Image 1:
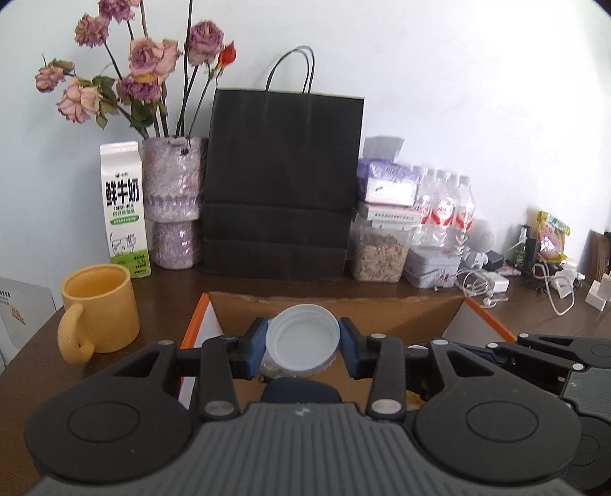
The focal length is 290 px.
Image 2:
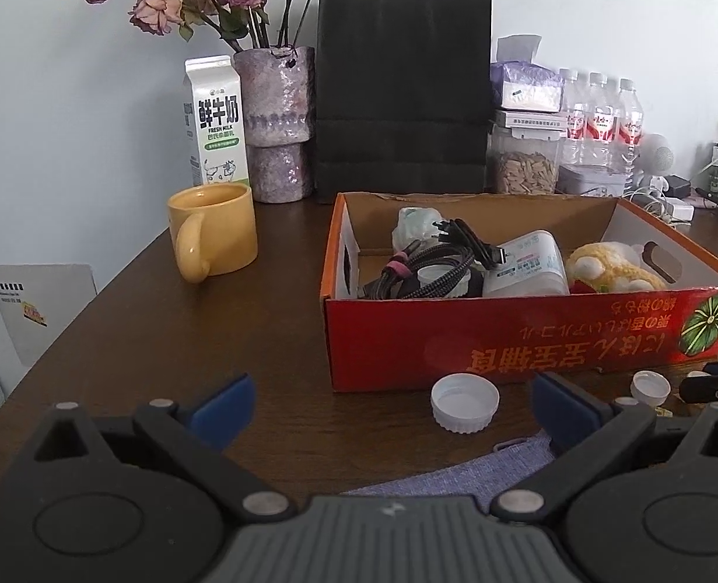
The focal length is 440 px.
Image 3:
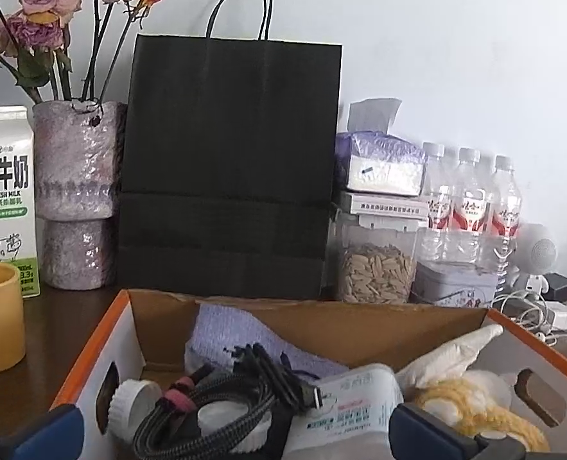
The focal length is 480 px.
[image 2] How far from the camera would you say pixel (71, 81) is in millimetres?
661
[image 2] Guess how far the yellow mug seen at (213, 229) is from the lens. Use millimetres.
415
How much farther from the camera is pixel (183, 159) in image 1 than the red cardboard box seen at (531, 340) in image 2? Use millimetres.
169
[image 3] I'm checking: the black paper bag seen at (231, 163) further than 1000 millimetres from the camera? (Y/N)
N.
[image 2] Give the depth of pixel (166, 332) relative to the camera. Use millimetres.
349
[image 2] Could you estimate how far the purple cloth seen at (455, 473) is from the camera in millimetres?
212
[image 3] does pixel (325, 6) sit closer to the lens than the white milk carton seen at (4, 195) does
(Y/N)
N.
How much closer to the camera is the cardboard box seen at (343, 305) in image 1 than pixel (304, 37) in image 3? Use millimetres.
339
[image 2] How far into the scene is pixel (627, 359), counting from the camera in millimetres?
269
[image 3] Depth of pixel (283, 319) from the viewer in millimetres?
387
